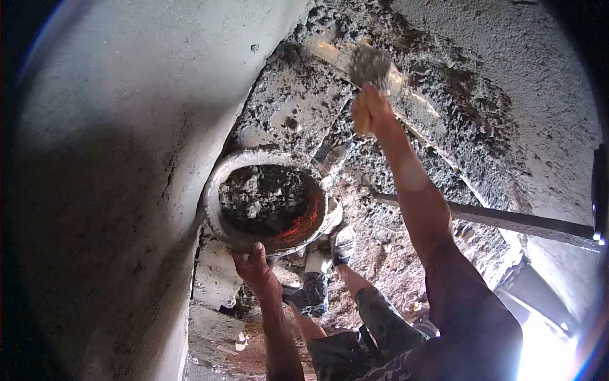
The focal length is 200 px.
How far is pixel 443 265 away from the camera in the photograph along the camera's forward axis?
0.219 meters

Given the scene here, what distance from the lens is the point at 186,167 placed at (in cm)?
21.1

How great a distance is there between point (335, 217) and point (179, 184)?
595mm

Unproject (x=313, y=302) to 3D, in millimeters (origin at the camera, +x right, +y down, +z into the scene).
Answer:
(14, 396, 634)

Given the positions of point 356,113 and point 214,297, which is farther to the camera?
point 214,297

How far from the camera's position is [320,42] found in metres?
0.389

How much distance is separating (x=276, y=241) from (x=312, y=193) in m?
0.144

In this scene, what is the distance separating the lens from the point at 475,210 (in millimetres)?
336

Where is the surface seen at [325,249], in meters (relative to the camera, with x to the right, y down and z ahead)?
(0.074, 0.263, 0.902)

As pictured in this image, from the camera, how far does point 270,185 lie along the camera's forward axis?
1.516 ft

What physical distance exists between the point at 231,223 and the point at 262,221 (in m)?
0.083

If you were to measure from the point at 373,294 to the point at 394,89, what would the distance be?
598mm

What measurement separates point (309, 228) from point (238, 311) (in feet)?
3.657

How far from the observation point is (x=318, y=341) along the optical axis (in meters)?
0.636

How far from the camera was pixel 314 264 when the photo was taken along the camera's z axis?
79.7 cm

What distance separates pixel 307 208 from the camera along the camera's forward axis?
0.489 metres

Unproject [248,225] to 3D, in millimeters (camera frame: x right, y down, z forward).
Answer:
(-146, 76, 452)

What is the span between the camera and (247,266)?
34.8 centimetres

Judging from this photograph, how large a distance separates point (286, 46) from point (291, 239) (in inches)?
18.57
